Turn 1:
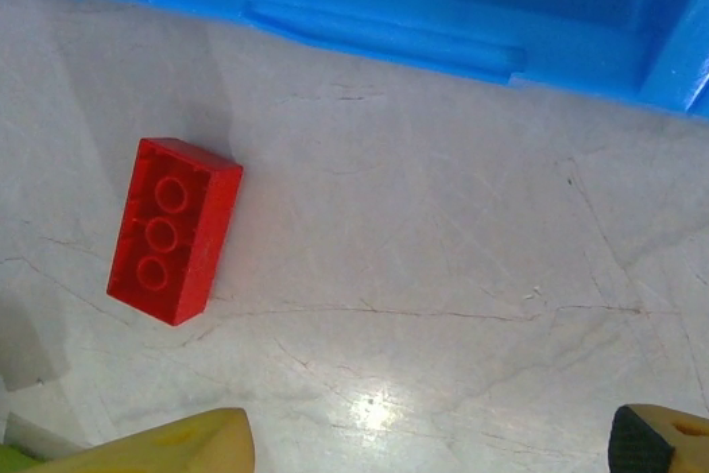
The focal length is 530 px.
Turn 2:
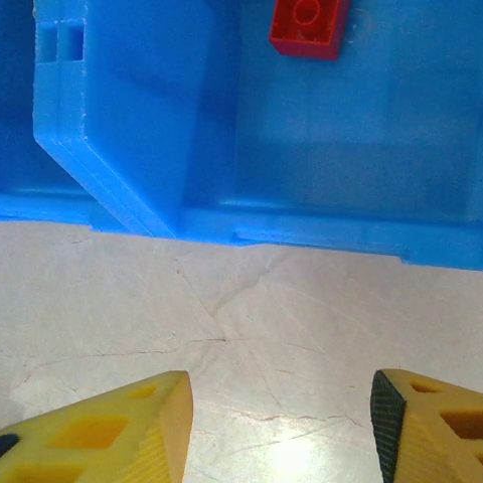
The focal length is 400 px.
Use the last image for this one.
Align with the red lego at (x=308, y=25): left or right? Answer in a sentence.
In the photo, the red lego at (x=308, y=25) is found to the right of the gripper.
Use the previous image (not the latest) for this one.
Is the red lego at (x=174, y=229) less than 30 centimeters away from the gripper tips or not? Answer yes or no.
Yes.
